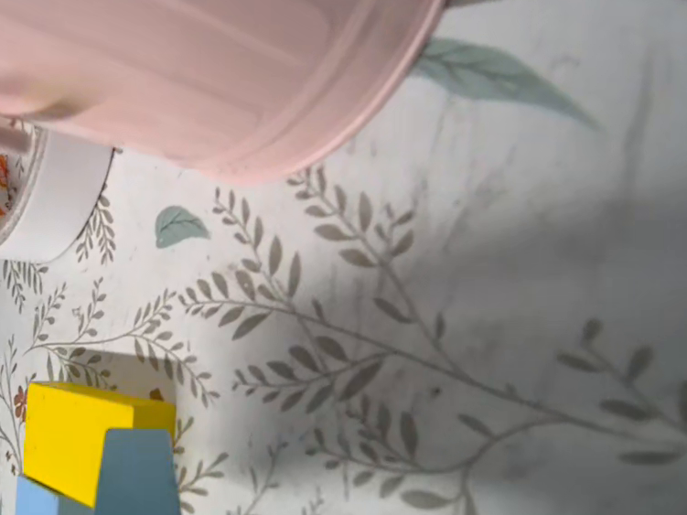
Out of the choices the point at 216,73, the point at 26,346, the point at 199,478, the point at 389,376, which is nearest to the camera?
the point at 216,73

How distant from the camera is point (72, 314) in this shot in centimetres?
19.9

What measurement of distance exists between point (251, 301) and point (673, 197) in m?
0.081

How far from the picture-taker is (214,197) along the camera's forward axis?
16.4cm

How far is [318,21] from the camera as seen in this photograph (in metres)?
0.114

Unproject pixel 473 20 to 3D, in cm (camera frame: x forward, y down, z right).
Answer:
(13.0, -4.0, 2.1)

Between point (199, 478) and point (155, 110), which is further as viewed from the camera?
point (199, 478)

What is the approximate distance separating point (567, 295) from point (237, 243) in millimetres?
74

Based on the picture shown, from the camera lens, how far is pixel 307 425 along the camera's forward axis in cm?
13.8

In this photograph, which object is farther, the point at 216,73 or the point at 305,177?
the point at 305,177

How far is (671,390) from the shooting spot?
106 mm

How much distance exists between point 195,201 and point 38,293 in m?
0.091

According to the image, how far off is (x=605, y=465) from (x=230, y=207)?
9.4cm

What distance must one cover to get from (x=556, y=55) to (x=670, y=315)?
1.69 inches

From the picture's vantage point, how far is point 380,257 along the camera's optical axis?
13.4 centimetres

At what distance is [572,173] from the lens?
0.117 m

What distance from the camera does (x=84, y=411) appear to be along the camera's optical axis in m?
0.165

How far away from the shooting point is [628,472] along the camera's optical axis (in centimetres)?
10.7

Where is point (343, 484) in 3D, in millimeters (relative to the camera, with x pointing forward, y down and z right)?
(132, 44, -1)

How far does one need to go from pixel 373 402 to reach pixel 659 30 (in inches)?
2.80

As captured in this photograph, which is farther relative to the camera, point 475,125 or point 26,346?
point 26,346

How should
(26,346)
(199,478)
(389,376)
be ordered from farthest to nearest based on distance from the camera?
(26,346)
(199,478)
(389,376)

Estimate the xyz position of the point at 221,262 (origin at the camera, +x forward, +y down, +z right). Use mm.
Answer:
(159, 1, -32)
